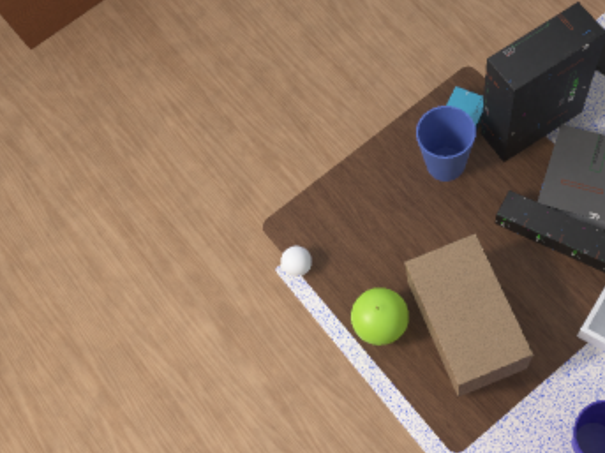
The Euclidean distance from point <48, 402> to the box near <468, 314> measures 1.22 m.
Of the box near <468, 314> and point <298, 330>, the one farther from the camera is point <298, 330>.
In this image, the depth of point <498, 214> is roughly 1.10 m.
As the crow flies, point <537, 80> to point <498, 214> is 0.21 m.
